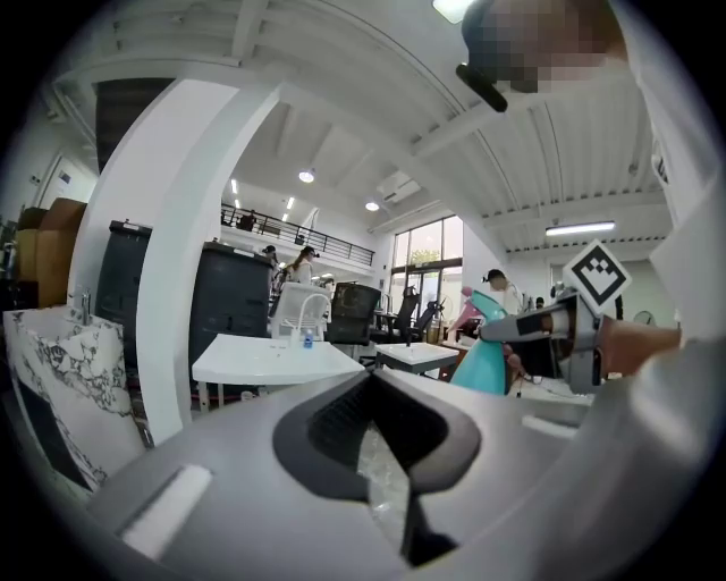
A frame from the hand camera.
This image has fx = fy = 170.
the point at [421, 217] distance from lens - 6.2 m
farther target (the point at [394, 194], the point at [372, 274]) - the point at [372, 274]
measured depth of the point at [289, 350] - 0.9 m
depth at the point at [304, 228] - 6.5 m
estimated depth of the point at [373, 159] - 4.5 m
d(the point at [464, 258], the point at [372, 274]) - 4.3 m
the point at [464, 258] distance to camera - 4.9 m
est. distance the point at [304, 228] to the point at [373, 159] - 3.7 m
